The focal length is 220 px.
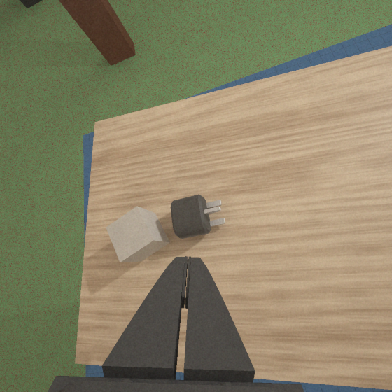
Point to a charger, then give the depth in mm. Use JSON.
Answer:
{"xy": [194, 216], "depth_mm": 234}

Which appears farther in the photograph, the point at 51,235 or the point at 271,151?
the point at 51,235

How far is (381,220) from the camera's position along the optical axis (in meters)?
0.215

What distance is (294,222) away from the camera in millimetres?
237

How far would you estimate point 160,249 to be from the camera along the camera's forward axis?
0.273 meters

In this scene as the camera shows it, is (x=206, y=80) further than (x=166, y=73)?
No

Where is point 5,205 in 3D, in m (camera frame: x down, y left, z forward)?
(0.065, 1.426, 1.632)

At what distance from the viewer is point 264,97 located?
28.5 cm

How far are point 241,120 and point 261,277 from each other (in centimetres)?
19.4

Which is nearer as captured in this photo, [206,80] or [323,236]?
[323,236]

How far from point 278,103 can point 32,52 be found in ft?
8.833

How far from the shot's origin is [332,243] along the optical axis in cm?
22.2

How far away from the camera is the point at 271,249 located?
0.236m

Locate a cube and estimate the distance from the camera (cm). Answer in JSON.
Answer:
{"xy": [137, 235], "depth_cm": 23.6}

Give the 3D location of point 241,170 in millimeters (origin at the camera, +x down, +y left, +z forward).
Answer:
(-31, -56, 268)

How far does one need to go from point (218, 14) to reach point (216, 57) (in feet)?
1.190

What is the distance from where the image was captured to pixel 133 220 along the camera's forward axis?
242 millimetres

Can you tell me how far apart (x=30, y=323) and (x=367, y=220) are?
1.765 metres

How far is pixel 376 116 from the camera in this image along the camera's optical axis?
0.788 feet
